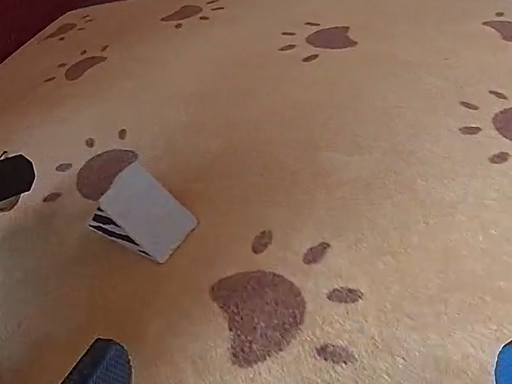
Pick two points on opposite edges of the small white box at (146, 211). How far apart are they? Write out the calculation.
Actual size ≈ 3.4 cm
Edges: (119, 244), (165, 189)
Apparent size = √((165 - 119)² + (244 - 189)²) = 72 px
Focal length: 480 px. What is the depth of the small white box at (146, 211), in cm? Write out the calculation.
Distance = focal length · actual size / apparent size = 480 · 3.4 / 72 = 22.7 cm
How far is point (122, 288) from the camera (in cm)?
20.1
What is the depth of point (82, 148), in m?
0.283
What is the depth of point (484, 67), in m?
0.304
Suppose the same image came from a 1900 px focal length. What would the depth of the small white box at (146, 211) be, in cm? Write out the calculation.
Distance = focal length · actual size / apparent size = 1900 · 3.4 / 72 = 89.7 cm
